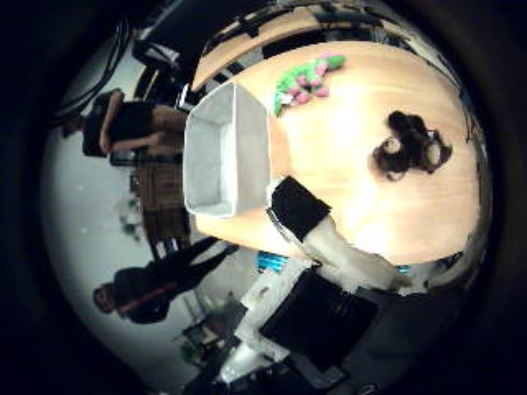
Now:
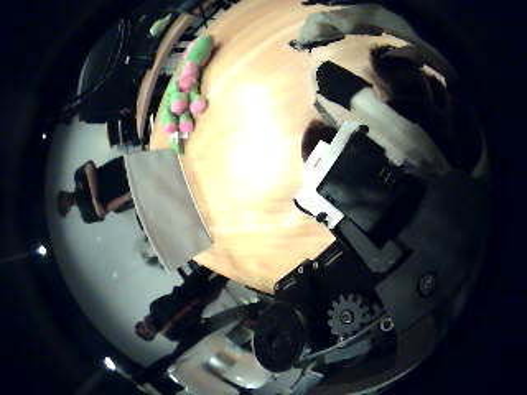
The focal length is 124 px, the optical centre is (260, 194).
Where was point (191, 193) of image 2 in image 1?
[270, 149]
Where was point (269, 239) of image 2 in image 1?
[351, 195]
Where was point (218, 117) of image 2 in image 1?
[335, 106]
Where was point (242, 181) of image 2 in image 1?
[345, 150]
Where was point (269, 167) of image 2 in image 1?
[367, 146]
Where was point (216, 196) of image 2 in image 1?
[309, 156]
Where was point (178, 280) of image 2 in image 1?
[151, 259]
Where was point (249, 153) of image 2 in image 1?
[356, 135]
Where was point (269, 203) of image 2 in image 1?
[361, 167]
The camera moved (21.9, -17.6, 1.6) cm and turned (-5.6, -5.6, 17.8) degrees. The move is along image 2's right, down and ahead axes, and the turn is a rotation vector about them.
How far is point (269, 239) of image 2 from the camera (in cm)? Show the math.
Match in image 1: (351, 195)
Lens distortion: too large to triangulate
Estimated depth ≈ 22.0 cm
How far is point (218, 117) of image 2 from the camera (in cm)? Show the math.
Match in image 1: (335, 106)
Lens distortion: too large to triangulate
Estimated depth ≈ 19.9 cm
